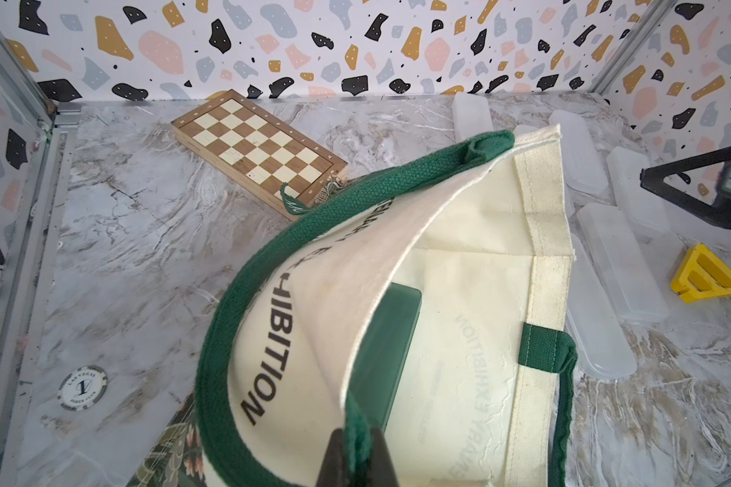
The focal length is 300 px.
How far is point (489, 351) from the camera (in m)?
0.302
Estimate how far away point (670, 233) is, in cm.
57.2
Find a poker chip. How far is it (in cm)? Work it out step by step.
Position in the image: (83, 387)
Endpoints: (72, 371), (93, 404)
Span in pixels = √((93 − 72)² + (404 − 371)²) = 39 px
True span ≈ 3.9 cm
Depth = focal length × true span ÷ span in pixels = 300 × 3.9 ÷ 39 = 30.0 cm
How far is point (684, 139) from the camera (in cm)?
68.0
